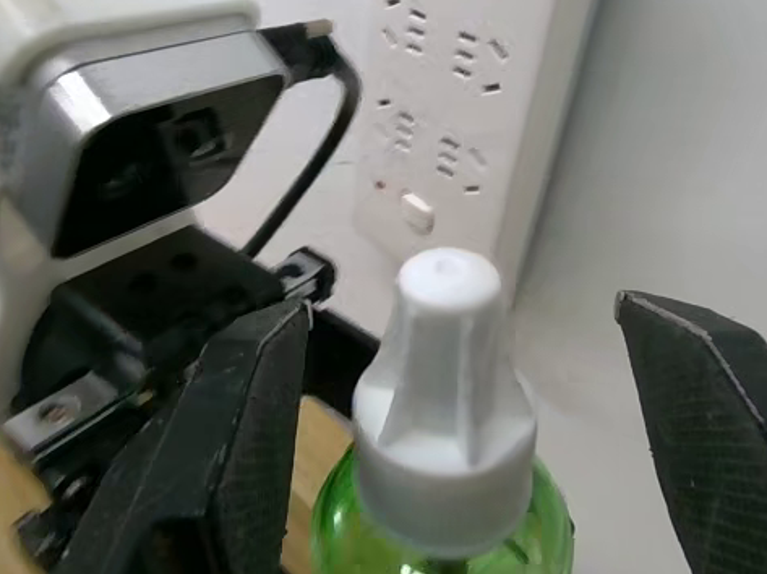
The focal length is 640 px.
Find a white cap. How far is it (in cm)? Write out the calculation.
Pixel: (446, 427)
Endpoints: (445, 248), (445, 558)
Size in the image = 558 - 248 = 310 px
Actual size: about 4.5 cm
Depth = focal length * actual size / size in the image = 640 * 4.5 / 310 = 9.3 cm
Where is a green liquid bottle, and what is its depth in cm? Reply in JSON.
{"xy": [441, 532], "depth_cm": 9.2}
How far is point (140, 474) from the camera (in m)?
0.064
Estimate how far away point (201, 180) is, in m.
0.135
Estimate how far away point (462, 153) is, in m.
0.246
